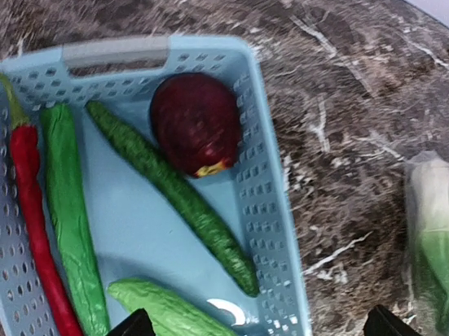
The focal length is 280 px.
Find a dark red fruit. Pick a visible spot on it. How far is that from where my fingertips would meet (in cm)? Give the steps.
Where the fingertips would meet: at (260, 325), depth: about 9.2 cm
Dark red fruit: at (194, 113), depth: about 19.1 cm
Ahead = object depth - fingertip depth = 19.1 - 9.2 = 9.9 cm
Right of the fingertips: about -4.4 cm
Down from the fingertips: about -9.9 cm
Straight-line distance = sqrt(ahead^2 + right^2 + down^2) = sqrt(9.9^2 + (-4.4)^2 + (-9.9)^2) = 14.7 cm
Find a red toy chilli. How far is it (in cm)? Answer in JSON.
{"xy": [24, 133], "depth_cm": 15.4}
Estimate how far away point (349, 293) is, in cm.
30.0
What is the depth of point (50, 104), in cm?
19.0
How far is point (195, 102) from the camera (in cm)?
19.3
